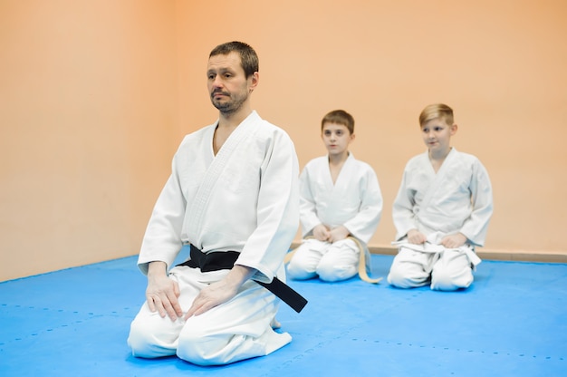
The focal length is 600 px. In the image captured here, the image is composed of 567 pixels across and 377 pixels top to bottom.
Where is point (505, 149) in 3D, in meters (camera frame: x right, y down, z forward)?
(2.11, -0.37, 5.69)

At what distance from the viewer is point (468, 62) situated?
5785mm

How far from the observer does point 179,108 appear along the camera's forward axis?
23.7ft

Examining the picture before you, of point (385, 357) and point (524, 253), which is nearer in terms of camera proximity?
point (385, 357)

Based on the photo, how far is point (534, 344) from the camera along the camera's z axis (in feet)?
9.14

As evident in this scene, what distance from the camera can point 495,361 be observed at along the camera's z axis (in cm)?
256

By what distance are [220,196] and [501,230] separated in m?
3.78

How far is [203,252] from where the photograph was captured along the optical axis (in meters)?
2.89

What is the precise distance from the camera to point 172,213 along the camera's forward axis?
9.96 ft

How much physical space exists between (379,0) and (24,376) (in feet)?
16.4

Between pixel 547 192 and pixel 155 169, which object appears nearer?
pixel 547 192

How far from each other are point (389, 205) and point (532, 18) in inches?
87.6

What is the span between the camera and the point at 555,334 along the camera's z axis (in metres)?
2.96

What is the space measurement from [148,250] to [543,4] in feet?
14.6

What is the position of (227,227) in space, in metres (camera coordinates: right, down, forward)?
(-0.26, 0.19, 2.82)

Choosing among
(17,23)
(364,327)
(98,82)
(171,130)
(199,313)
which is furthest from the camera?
(171,130)

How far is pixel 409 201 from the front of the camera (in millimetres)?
4953

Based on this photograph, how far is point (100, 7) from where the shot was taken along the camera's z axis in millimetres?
5977

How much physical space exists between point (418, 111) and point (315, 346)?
374 centimetres

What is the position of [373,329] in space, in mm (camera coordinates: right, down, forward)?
(472, 738, 3137)

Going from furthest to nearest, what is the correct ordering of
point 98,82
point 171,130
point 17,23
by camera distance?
point 171,130 → point 98,82 → point 17,23

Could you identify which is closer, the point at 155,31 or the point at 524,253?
the point at 524,253

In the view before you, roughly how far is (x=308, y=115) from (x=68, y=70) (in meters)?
2.49
